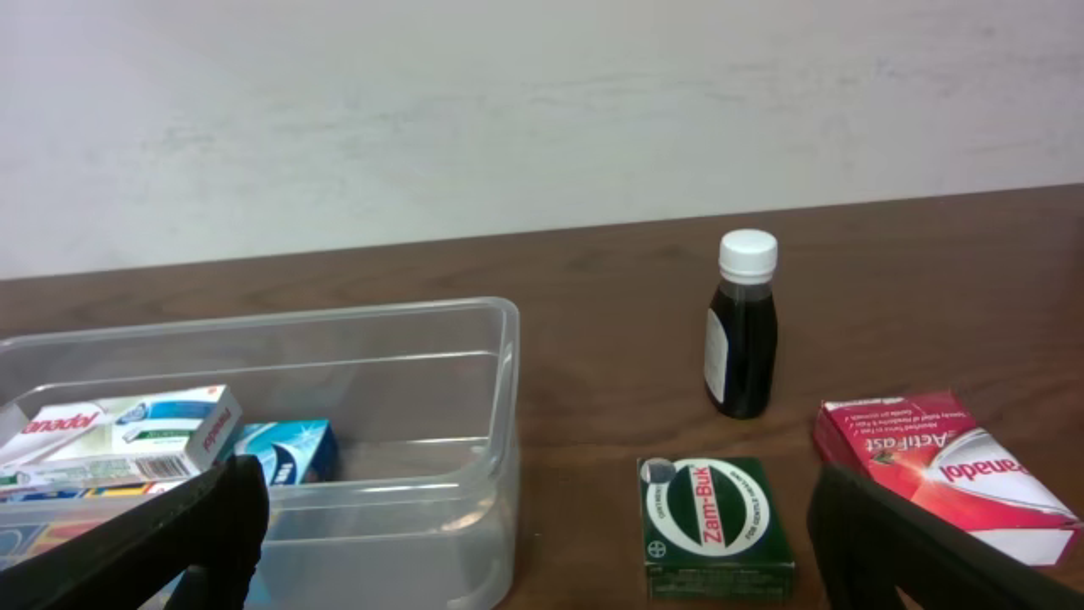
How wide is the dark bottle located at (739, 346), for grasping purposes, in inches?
1.4 inches
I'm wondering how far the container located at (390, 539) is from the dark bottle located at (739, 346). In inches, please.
~8.3 inches
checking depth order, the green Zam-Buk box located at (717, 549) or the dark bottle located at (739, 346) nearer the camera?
The green Zam-Buk box is nearer.
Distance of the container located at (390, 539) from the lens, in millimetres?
Depth: 204 millimetres.
